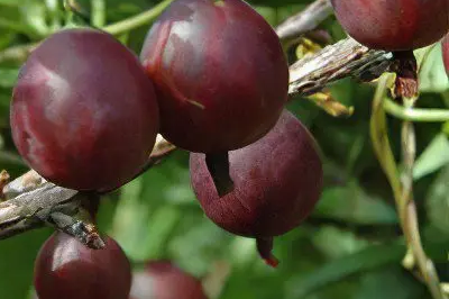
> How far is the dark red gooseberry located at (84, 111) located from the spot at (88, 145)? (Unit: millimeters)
4
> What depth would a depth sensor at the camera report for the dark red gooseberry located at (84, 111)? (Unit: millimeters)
179
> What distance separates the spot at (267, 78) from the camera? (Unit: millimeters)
184
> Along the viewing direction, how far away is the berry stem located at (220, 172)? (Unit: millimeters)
193
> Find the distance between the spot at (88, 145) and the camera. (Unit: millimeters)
180
